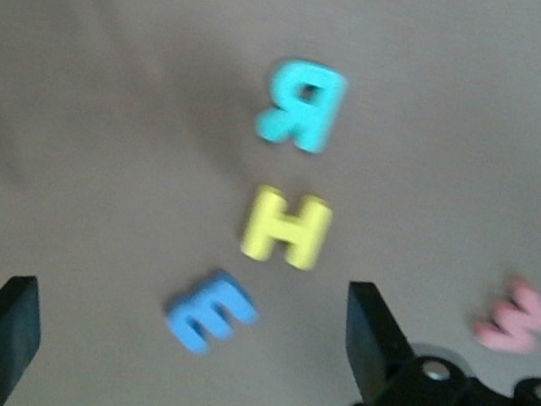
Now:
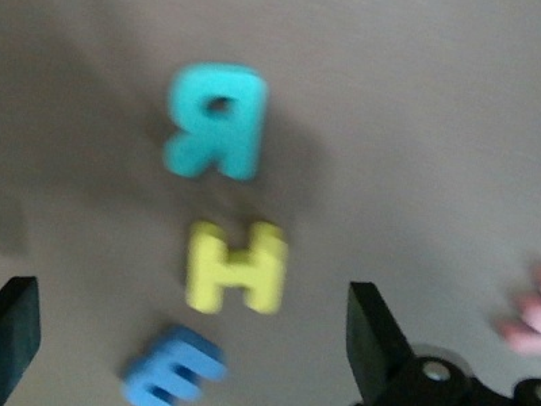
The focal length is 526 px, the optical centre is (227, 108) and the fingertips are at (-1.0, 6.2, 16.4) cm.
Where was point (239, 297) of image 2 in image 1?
[284, 252]
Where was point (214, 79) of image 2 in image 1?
[311, 72]
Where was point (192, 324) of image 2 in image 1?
[238, 270]
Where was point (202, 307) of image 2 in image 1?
[252, 254]
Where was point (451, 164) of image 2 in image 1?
[464, 178]
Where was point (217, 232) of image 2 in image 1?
[278, 192]
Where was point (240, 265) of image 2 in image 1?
[290, 224]
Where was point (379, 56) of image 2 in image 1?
[432, 83]
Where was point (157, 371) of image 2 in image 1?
[201, 306]
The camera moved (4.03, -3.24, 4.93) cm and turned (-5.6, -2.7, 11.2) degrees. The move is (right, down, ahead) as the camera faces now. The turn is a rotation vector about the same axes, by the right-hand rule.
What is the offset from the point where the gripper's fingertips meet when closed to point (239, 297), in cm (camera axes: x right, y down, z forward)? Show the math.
Same point in image 1: (284, 252)
Lens distortion: small
With the camera's turn undone = (284, 252) rotated by (5.6, 2.7, -11.2) degrees = (329, 183)
Parallax in y = 183 - 297 = -114 px
Pixels from centre = 183 - 108 = 75 px
Depth = (focal length × move down - pixels from centre × move ahead) / parallax = (526 × (-3.24) - 75 × 4.93) / (-114) = (-1704.24 - 369.75) / (-114) = -2073.99 / (-114) = 18.2 cm
Right of the camera = (x - centre x) × depth / focal length = (239 - 227) × 18.2 / 526 = 0.4 cm
Down from the camera = (y - centre y) × depth / focal length = (297 - 108) × 18.2 / 526 = 6.5 cm
From the fingertips = (right, down, depth) - fingertips = (0.4, 6.5, 18.2) - (-1.0, 6.2, 16.4) = (1.4, 0.3, 1.8) cm
Is that point where the fingertips would close? no
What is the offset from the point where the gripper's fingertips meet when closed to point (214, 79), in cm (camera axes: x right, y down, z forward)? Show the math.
Same point in image 1: (311, 72)
Lens distortion: small
With the camera's turn undone = (311, 72) rotated by (5.6, 2.7, -11.2) degrees = (324, 1)
Parallax in x = 324 - 214 = 110 px
Pixels from centre = 324 - 227 = 97 px
Depth = (focal length × move right - pixels from centre × move ahead) / parallax = (526 × 4.03 - 97 × 4.93) / 110 = (2119.78 - 478.21) / 110 = 1641.57 / 110 = 14.9 cm
Right of the camera = (x - centre x) × depth / focal length = (214 - 227) × 14.9 / 526 = -0.4 cm
Down from the camera = (y - centre y) × depth / focal length = (79 - 108) × 14.9 / 526 = -0.8 cm
From the fingertips = (right, down, depth) - fingertips = (-0.4, -0.8, 14.9) - (-1.0, 6.2, 16.4) = (0.6, -7.0, -1.5) cm
Is that point where the fingertips would close? no
